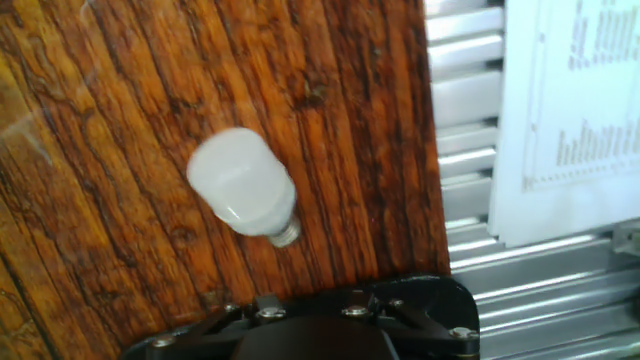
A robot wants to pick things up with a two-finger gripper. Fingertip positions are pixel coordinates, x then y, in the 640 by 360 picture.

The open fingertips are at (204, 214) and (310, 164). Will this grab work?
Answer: Yes

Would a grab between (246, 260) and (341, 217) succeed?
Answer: No

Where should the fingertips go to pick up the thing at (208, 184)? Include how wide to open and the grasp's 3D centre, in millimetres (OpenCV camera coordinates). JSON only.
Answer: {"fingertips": [[213, 216], [304, 162]], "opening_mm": 68, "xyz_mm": [-41, 9, 284]}

